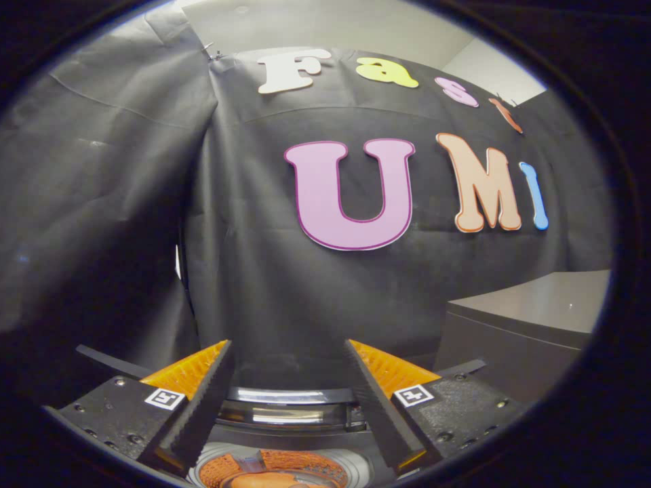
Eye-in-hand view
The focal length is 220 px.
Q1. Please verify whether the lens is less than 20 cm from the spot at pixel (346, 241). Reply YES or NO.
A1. NO

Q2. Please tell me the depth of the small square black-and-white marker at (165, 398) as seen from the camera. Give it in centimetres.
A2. Depth: 4.8 cm.

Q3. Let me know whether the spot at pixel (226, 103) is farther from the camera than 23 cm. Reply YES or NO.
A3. YES

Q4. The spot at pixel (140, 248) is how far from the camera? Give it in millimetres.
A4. I'd say 284 mm.

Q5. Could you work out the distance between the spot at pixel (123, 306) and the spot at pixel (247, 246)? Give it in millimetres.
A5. About 272 mm, straight-line.

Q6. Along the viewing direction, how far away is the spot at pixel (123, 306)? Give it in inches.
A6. The camera is 9.4 in from the spot at pixel (123, 306).

